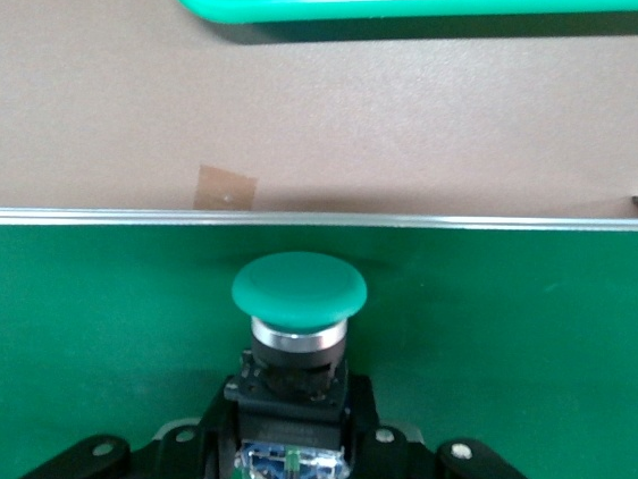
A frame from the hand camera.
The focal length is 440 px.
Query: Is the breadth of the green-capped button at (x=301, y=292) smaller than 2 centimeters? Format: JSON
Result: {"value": false}
